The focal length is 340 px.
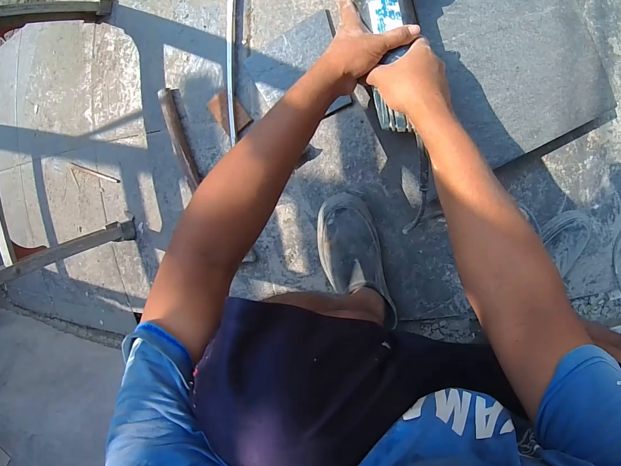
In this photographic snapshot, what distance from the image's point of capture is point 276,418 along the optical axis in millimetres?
174

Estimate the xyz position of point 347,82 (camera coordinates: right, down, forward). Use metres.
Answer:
(0.036, -0.167, 0.355)

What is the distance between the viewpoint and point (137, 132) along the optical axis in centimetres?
61.4

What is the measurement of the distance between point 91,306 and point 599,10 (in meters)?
1.387

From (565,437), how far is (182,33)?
2.486ft

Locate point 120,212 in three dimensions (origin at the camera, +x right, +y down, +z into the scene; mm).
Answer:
(-428, -34, 679)

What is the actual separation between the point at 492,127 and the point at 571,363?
35.4 cm

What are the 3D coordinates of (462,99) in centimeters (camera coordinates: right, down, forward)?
(20.5, -18.7, 41.7)

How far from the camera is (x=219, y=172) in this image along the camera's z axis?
0.320 meters

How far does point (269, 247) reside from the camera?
63.6 centimetres

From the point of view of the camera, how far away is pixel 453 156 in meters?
0.290

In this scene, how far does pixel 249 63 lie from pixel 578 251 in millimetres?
684

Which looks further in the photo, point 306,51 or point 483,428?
point 306,51

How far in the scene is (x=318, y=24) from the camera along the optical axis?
1.595 ft

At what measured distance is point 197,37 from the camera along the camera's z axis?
53.2cm

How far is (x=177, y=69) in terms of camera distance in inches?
22.07

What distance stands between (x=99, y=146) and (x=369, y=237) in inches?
24.21

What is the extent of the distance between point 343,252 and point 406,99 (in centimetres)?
29.5

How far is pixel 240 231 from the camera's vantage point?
1.076 feet
